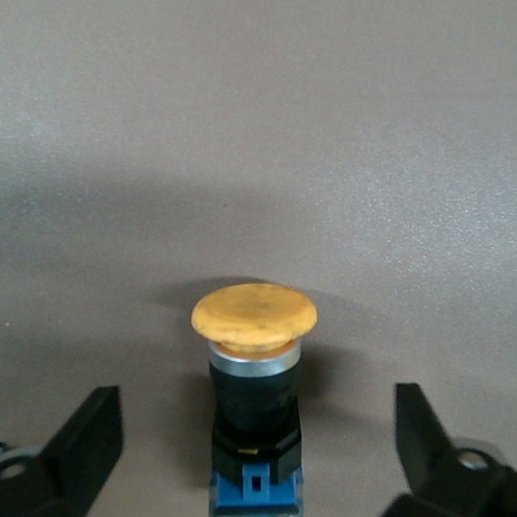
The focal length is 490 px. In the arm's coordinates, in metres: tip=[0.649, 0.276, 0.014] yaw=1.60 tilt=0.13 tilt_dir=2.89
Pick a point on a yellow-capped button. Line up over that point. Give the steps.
Yellow-capped button: pixel (254, 386)
Going straight down, the gripper lands at: (258, 395)
Offset right in the picture ≈ -0.001 m
Offset up in the picture ≈ 0.010 m
Picture right, in the arm's axes = (cos(yaw), sin(yaw)) = (cos(1.60), sin(1.60)) = (-0.029, 1.000)
Picture up, in the arm's axes = (-sin(yaw), cos(yaw)) = (-1.000, -0.029)
Move = offset right × picture right + offset up × picture up = -0.001 × (-0.029, 1.000) + 0.010 × (-1.000, -0.029) = (-0.010, -0.001) m
Target = tip + move = (0.649, 0.276) + (-0.010, -0.001) = (0.639, 0.275) m
Distance to move = √((-0.010)² + (-0.001)²) = 0.010 m
Lined up before moving (within 0.02 m)? 0.010 < 0.02, so yes
